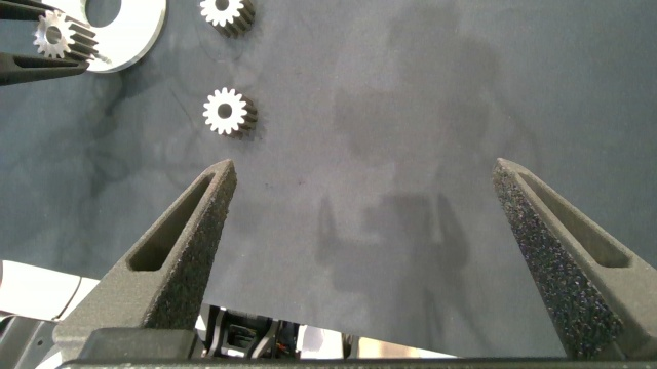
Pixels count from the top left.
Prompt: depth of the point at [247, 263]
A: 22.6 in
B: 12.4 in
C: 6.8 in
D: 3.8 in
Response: B

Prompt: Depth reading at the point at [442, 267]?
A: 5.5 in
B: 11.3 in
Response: B

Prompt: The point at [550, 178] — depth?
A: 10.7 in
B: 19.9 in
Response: A

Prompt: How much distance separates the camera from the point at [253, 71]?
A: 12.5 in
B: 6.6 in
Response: A

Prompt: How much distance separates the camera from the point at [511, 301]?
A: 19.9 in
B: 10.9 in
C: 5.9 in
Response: B

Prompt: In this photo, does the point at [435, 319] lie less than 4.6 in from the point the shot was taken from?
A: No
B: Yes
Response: A

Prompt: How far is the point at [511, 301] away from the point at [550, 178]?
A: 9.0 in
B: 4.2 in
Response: B

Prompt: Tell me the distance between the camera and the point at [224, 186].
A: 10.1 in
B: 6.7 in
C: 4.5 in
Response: C

